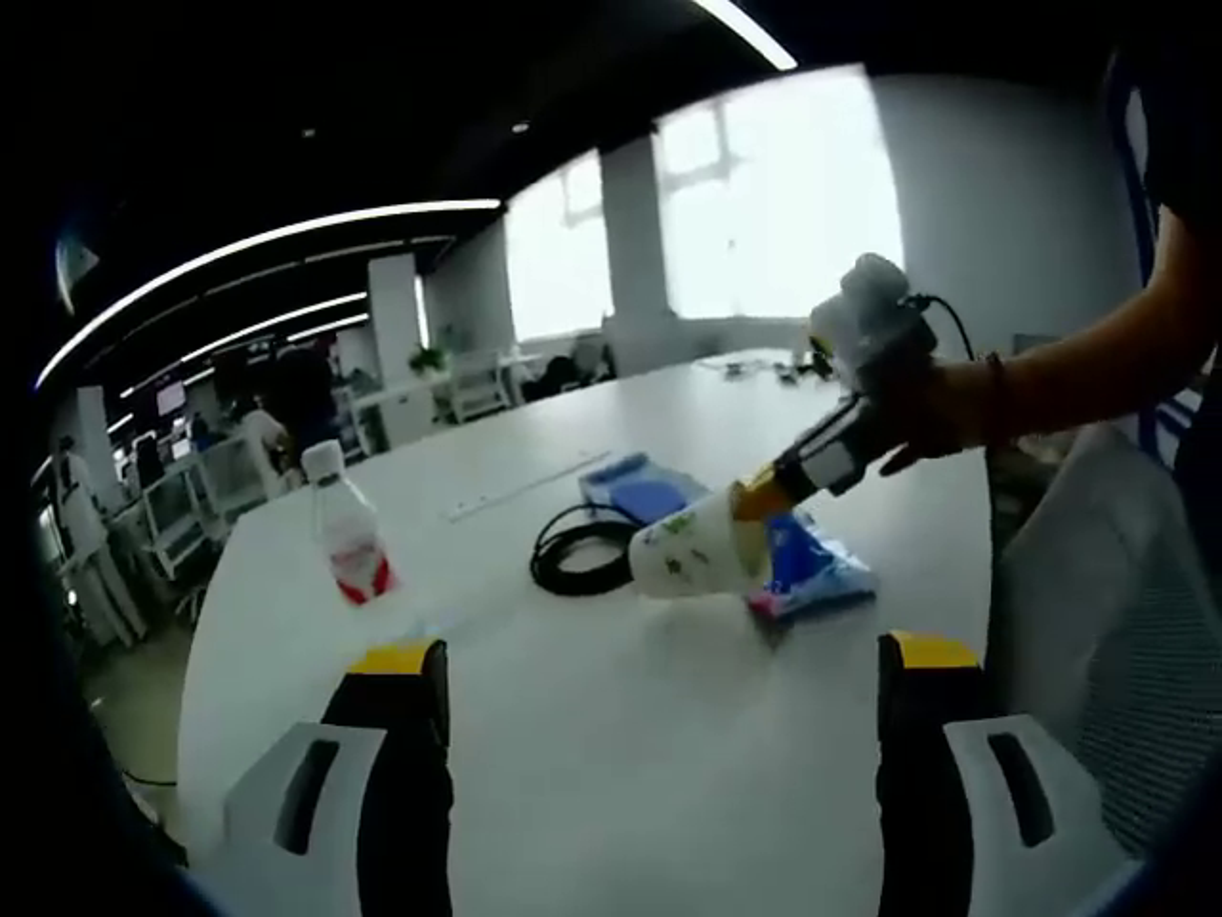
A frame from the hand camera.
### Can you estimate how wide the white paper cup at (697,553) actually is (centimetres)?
My estimate is 5.7 centimetres.

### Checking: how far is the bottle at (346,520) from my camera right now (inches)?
Maybe 8.6 inches.

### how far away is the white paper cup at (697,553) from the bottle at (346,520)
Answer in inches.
I get 9.4 inches.

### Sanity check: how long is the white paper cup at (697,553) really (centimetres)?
I'd say 9.7 centimetres.

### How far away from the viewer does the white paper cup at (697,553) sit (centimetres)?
That's 24.6 centimetres.

